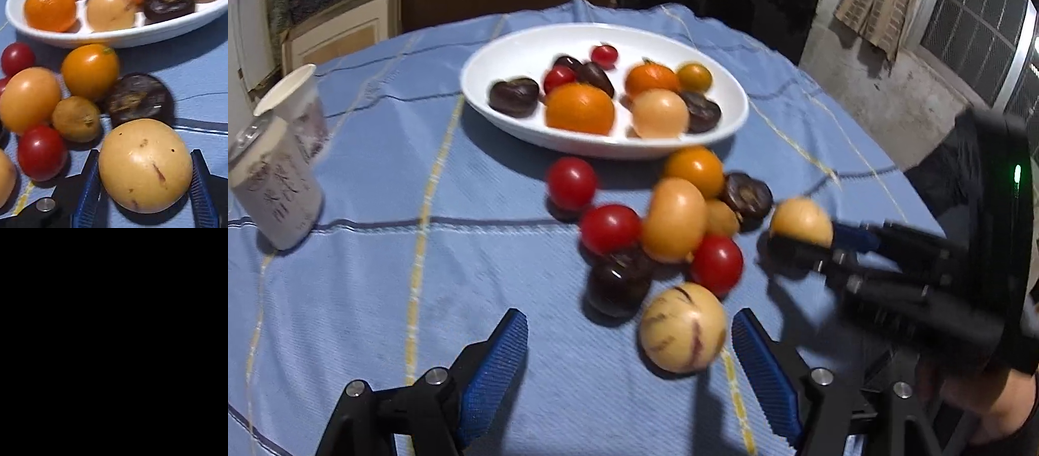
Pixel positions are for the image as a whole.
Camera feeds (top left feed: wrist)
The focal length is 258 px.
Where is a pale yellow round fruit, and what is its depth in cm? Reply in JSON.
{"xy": [145, 166], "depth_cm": 9.7}
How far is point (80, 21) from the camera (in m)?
0.226
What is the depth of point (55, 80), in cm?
15.0
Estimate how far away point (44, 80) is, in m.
0.144
